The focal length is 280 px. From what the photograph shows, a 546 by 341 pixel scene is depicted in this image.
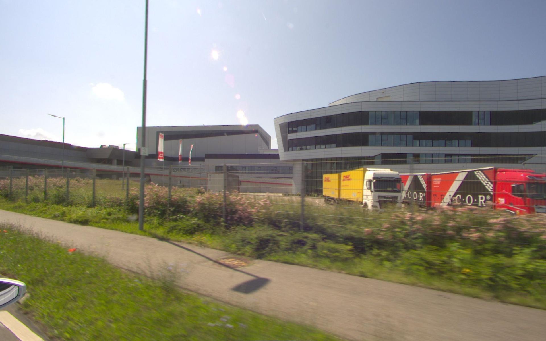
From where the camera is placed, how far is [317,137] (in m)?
61.4

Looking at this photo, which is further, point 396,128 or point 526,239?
point 396,128

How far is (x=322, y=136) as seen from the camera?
199 feet

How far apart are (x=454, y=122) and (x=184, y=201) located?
196 ft

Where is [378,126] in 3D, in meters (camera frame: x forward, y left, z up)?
(54.94, -20.66, 9.37)

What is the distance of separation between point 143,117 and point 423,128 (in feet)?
187

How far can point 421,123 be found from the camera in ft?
179

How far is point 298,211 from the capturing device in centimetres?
742

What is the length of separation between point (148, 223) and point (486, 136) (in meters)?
63.9

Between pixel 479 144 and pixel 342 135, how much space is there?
2563 centimetres

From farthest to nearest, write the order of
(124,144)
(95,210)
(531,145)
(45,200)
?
(531,145) → (124,144) → (45,200) → (95,210)

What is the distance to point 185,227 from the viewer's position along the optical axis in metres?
7.85

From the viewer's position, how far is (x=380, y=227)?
6.70 metres

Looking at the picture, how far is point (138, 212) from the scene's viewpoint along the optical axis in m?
10.3

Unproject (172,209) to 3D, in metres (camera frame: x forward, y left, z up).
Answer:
(9.08, 3.28, -1.06)

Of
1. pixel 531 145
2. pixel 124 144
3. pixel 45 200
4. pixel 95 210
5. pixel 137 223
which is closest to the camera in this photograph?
pixel 137 223

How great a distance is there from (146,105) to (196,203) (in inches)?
132

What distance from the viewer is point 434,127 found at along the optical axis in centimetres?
5414

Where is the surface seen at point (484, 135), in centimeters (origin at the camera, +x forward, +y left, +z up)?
(5364, -4060, 740)

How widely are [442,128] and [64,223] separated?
60.4 m

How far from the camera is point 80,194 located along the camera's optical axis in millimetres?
12475

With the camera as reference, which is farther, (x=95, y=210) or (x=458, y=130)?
(x=458, y=130)

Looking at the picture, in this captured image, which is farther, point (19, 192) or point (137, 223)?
point (19, 192)
